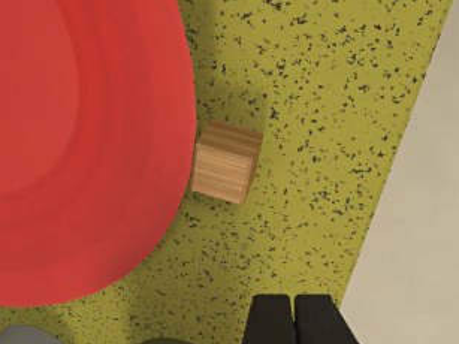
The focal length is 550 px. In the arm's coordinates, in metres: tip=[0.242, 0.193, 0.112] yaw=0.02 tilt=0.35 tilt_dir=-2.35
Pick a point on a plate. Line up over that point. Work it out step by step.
Plate: at (15, 65)
Going straight down, the gripper lands at: (334, 127)
Gap right in the image ≈ -0.119 m
Gap up in the image ≈ 0.012 m
Image right, in the arm's axes = (cos(yaw), sin(yaw)) = (cos(0.02), sin(0.02)) = (1.000, 0.020)
Image up, in the arm's axes = (-sin(yaw), cos(yaw)) = (-0.020, 1.000)
Move = gap right × image right + gap up × image up = -0.119 × (1.000, 0.020) + 0.012 × (-0.020, 1.000) = (-0.119, 0.010) m
Goal = tip + move = (0.242, 0.193) + (-0.119, 0.010) = (0.123, 0.203) m
Length of the move = √((-0.119)² + 0.010²) = 0.119 m
Lined up to begin with (within 0.02 m)? 0.119 ≥ 0.02, so no
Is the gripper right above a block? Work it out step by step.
Block: at (226, 162)
Going straight down, the gripper lands at: (334, 127)
Gap right in the image ≈ -0.032 m
Gap up in the image ≈ -0.006 m
Image right, in the arm's axes = (cos(yaw), sin(yaw)) = (cos(0.02), sin(0.02)) = (1.000, 0.020)
Image up, in the arm's axes = (-sin(yaw), cos(yaw)) = (-0.020, 1.000)
Move = gap right × image right + gap up × image up = -0.032 × (1.000, 0.020) + (-0.006) × (-0.020, 1.000) = (-0.032, -0.007) m
Goal = tip + move = (0.242, 0.193) + (-0.032, -0.007) = (0.210, 0.186) m
Length of the move = √((-0.032)² + (-0.007)²) = 0.033 m
Lined up (within 0.02 m)? 0.033 ≥ 0.02, so no
